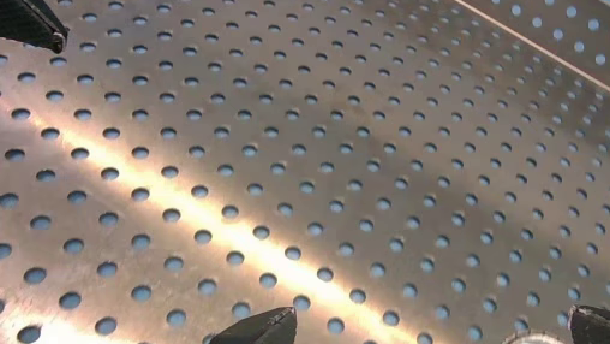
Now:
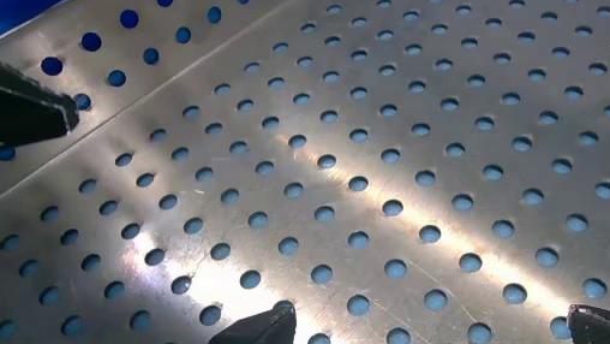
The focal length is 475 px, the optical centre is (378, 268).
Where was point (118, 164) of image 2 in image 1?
out of view
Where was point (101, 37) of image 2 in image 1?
out of view
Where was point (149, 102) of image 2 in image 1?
out of view
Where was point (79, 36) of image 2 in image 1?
out of view
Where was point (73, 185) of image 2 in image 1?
out of view
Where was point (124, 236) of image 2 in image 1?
out of view
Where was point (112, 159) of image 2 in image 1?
out of view
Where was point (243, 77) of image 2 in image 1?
out of view
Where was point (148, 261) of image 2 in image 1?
out of view
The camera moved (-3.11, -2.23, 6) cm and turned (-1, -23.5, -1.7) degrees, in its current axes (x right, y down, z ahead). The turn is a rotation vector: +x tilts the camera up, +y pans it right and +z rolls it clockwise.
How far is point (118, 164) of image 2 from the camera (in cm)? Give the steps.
In image 1: out of view, so can't triangulate
Depth: about 18.8 cm
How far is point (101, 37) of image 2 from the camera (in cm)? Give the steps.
In image 1: out of view, so can't triangulate
Depth: about 17.9 cm
